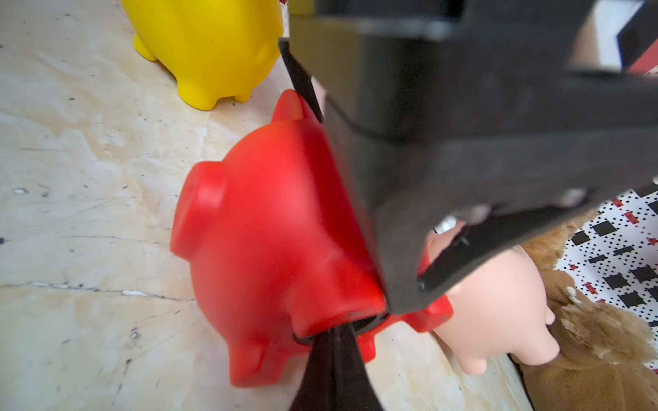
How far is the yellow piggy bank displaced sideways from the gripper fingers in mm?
Left 82 mm.
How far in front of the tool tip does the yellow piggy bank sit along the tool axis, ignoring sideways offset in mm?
~120 mm.
